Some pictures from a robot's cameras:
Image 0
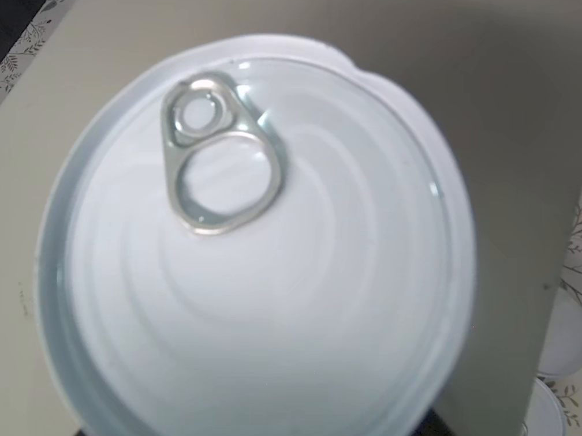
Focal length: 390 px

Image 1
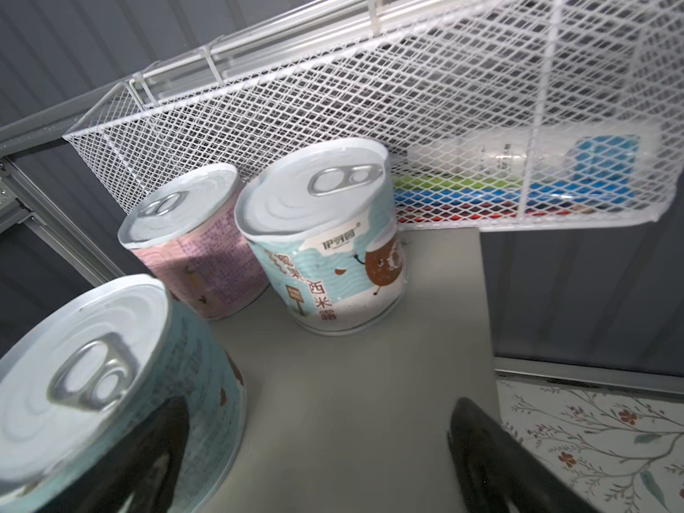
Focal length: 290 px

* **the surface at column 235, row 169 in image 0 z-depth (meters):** 0.083
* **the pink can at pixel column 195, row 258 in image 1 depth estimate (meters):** 0.146
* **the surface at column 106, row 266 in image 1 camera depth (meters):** 0.608
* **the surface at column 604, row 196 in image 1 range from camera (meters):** 0.158
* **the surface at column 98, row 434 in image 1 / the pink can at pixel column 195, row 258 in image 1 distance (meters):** 0.088
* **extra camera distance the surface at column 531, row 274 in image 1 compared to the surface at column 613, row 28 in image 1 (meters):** 0.247
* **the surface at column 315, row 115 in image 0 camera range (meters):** 0.084
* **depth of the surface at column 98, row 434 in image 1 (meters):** 0.070
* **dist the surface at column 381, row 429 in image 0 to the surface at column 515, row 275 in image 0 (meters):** 0.078
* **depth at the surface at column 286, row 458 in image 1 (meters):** 0.114
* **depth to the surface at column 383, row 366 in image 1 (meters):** 0.130
